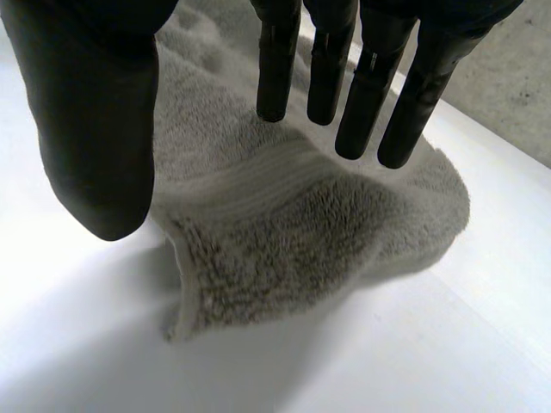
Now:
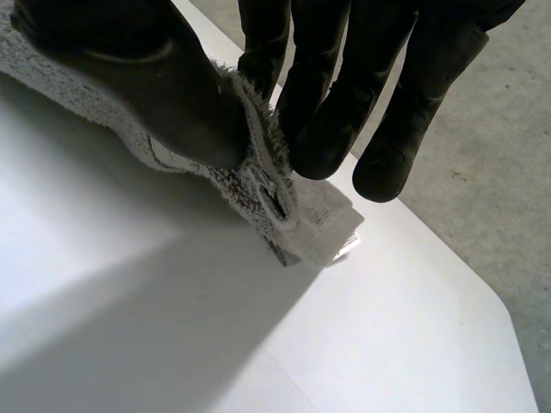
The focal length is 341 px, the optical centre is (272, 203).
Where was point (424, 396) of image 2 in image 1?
out of view
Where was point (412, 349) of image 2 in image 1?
out of view
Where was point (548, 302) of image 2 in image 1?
out of view
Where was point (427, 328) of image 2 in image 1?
out of view
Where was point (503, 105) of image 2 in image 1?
out of view
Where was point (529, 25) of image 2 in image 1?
out of view
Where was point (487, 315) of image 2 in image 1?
out of view
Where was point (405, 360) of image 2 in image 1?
out of view
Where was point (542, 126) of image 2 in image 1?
out of view
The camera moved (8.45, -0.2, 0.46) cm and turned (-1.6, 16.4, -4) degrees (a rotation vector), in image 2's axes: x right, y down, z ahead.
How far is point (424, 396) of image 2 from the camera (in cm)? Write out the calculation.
In image 1: out of view, so can't triangulate
Estimated depth ≈ 27.9 cm
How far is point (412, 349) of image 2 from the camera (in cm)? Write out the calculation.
In image 1: out of view, so can't triangulate
Estimated depth ≈ 31.6 cm
